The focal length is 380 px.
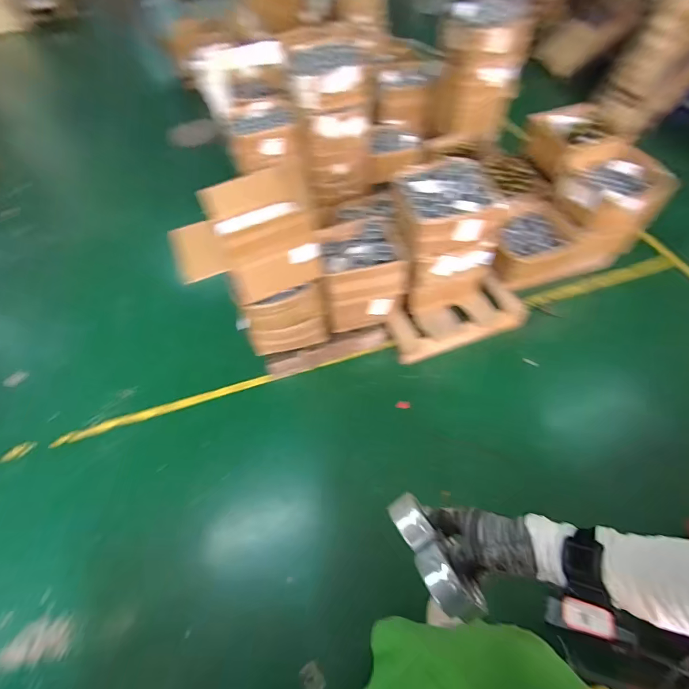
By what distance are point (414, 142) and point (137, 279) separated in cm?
181.2

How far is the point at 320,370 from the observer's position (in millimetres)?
1738

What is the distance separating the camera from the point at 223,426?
1.694 metres

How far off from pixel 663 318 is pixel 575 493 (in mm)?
930

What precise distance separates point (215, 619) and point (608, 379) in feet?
6.490

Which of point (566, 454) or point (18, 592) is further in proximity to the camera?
point (566, 454)

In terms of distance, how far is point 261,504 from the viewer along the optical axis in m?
1.523

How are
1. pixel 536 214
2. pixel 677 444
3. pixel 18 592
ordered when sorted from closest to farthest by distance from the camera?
pixel 18 592 → pixel 677 444 → pixel 536 214

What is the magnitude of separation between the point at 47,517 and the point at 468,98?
2.811 metres

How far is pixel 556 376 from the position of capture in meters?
2.140

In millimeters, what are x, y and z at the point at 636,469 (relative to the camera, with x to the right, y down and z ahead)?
(1248, 535, 1620)

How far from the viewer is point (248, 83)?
2.098 meters

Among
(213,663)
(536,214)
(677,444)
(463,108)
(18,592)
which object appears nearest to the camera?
(213,663)

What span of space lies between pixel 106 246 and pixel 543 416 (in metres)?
2.803

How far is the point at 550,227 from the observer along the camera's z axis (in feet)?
5.640

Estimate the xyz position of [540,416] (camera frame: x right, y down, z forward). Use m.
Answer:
(1.127, 0.415, 2.180)

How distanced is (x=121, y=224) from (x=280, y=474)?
6.183 feet

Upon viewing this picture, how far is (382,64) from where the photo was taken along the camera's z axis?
2.332 m

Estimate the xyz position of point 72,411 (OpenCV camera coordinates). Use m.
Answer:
(-1.295, 0.320, 1.809)

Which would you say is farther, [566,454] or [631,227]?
[566,454]

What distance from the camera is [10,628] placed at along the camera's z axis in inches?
50.03

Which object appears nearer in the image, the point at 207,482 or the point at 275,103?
the point at 207,482

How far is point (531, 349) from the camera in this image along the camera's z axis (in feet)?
7.392
